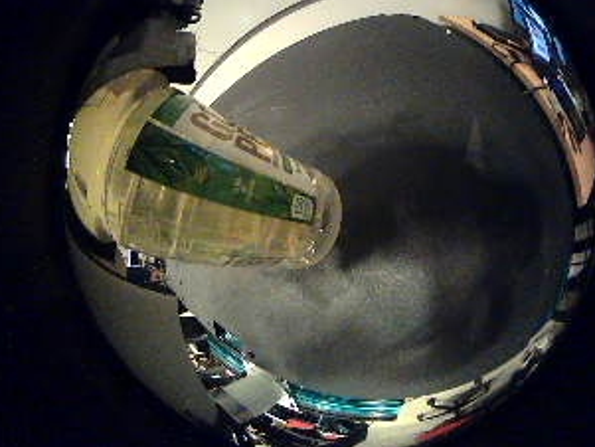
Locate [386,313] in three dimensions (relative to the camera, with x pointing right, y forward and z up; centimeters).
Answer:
(7.2, 11.3, -8.4)

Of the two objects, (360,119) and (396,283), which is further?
(360,119)

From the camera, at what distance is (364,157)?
13.9 centimetres

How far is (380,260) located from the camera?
0.400ft

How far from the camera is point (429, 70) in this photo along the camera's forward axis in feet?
0.296

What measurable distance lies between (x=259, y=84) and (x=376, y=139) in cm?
40.0

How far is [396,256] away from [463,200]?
8.1cm

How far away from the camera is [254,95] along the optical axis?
0.993 ft

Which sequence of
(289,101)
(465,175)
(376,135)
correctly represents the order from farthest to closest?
(289,101), (376,135), (465,175)

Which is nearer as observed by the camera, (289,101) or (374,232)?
(374,232)

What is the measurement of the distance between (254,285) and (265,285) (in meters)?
0.021

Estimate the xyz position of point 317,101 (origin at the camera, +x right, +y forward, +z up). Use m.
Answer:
(0.024, 0.189, 0.189)

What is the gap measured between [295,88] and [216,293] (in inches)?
15.75

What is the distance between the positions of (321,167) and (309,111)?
0.359 feet

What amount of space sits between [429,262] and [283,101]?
331 mm

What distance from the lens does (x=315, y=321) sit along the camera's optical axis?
0.483 ft

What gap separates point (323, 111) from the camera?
0.587 ft

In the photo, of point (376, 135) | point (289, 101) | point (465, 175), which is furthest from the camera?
point (289, 101)

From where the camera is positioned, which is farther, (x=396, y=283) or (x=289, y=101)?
(x=289, y=101)

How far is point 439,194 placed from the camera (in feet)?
0.317

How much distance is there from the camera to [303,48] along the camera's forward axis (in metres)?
0.270

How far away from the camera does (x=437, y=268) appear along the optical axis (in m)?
0.094

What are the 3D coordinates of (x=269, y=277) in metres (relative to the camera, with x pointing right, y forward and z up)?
(-0.034, 0.183, -0.065)
